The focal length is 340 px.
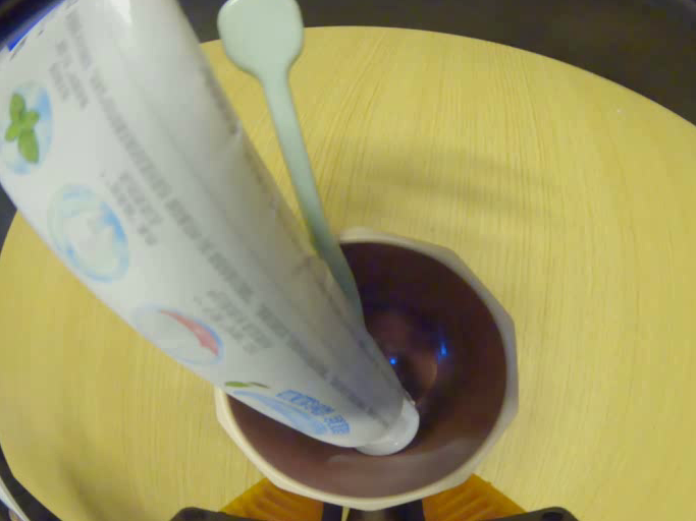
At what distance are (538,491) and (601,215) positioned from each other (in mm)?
235

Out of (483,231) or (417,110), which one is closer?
(483,231)

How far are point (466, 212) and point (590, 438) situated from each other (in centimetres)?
19.7

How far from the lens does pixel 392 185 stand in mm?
218

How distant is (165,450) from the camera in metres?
0.173

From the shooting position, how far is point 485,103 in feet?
0.793

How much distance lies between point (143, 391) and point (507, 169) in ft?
1.032

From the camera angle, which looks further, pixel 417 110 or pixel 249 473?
pixel 417 110

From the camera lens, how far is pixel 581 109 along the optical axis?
243 mm

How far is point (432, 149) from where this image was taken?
22.6 centimetres

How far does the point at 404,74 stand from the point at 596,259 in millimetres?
233

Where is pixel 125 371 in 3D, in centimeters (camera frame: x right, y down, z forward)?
(-16.4, 8.1, 19.2)

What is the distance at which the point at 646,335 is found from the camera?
17.1cm

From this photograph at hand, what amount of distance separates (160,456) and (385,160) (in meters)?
0.287

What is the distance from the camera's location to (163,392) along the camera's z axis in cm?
18.5

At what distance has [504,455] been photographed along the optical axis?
15.6cm

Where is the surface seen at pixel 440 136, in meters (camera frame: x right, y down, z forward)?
(0.066, -0.108, 0.229)

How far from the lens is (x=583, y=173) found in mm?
216

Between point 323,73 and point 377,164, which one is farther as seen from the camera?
point 323,73

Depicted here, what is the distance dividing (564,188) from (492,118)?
0.085 meters

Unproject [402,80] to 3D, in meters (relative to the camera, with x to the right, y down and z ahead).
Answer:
(0.042, -0.182, 0.253)
